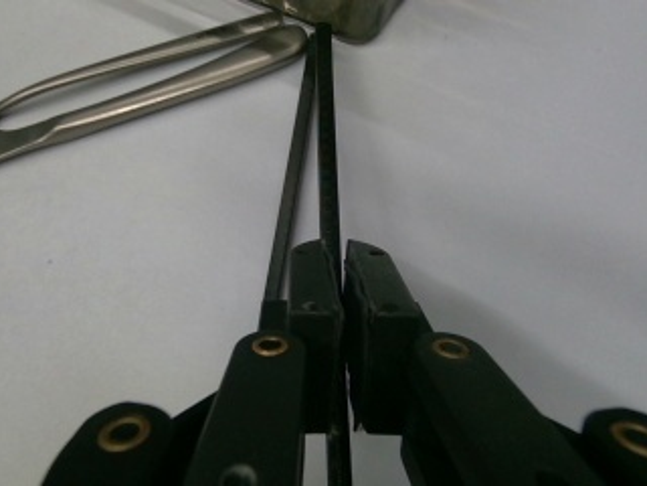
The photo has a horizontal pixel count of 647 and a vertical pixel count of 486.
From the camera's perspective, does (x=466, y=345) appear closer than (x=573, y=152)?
Yes

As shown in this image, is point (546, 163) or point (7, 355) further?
point (546, 163)

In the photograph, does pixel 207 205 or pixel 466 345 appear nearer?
pixel 466 345

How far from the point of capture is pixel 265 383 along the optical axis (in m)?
0.061

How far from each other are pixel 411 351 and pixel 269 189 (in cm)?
9.8

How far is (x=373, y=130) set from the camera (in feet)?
0.542

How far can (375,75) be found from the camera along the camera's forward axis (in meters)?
0.176

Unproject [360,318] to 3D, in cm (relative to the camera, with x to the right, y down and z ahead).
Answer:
(0.7, 1.3, 7.9)

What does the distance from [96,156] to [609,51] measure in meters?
0.202

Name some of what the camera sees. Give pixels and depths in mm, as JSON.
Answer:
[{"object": "thin black chopstick", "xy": [328, 132], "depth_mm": 138}]

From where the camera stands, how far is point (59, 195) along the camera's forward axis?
0.160 metres

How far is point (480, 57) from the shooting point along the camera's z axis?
17.8 cm

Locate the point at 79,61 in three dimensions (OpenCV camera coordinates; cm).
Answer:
(-10.8, -8.1, 18.7)

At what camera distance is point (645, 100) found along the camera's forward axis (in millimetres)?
165

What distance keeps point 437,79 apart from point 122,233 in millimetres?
132

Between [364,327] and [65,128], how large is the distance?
15.5 cm

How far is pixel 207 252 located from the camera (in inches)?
5.78

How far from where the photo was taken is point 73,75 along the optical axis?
7.00 inches
